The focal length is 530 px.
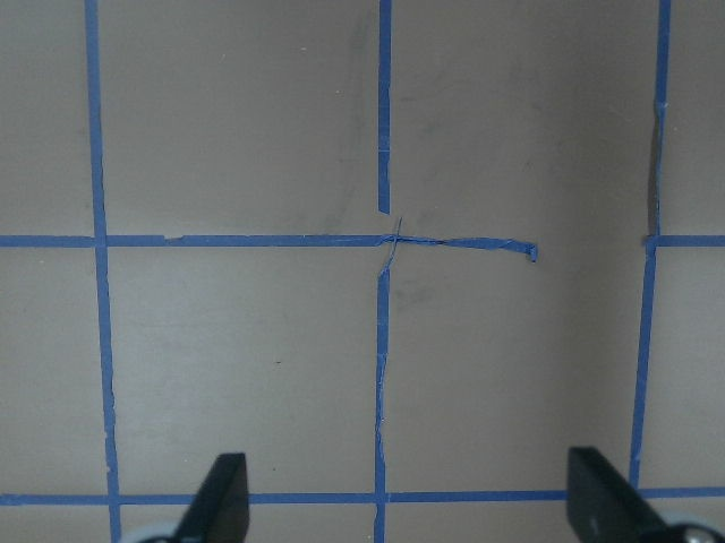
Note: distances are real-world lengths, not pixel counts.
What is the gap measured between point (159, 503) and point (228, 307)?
195mm

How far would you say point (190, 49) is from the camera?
43.4 centimetres

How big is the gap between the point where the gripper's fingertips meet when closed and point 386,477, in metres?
0.348

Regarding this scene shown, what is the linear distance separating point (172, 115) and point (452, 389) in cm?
33.9

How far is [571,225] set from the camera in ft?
1.508

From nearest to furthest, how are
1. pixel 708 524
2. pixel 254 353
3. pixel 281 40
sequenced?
pixel 281 40, pixel 254 353, pixel 708 524

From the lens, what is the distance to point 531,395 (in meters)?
0.477

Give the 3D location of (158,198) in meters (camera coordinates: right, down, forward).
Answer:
(-0.176, -0.064, 0.448)

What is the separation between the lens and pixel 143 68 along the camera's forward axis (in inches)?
17.14

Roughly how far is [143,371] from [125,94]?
0.238 meters

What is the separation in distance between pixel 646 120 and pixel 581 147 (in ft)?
0.196

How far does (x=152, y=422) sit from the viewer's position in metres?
0.471

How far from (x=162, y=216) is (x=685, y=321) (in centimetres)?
47.2

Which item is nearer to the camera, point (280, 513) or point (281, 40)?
point (281, 40)

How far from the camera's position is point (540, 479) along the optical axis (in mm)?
487

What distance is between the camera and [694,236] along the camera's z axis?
463 mm

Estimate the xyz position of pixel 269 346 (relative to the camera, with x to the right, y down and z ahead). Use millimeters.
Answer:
(-84, 65, 466)

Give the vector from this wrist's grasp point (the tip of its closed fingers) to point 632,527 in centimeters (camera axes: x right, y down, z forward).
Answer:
(4.4, -0.5, -5.1)

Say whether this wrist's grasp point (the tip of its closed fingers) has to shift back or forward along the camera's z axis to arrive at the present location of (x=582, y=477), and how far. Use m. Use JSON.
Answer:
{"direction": "back", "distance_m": 0.026}

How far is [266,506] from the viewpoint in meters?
0.484

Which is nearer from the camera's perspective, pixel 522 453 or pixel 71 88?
pixel 71 88

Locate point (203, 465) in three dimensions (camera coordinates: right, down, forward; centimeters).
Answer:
(-14.6, 17.5, 47.7)

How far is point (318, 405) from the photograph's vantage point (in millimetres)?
474

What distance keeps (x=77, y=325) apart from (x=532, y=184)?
1.361ft

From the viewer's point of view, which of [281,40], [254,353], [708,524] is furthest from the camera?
[708,524]

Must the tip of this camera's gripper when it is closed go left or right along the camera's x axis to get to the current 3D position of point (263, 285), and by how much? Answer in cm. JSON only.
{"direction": "left", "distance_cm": 10.0}

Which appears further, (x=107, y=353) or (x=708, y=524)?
(x=708, y=524)
